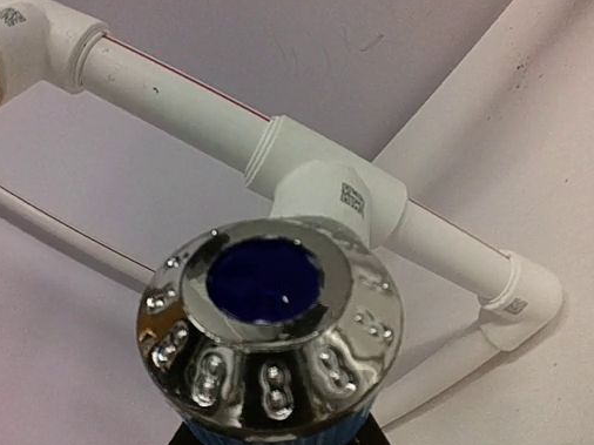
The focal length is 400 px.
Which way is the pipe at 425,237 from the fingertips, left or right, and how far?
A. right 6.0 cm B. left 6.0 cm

A.

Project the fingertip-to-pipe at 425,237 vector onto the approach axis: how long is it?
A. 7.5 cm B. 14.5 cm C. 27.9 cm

A.

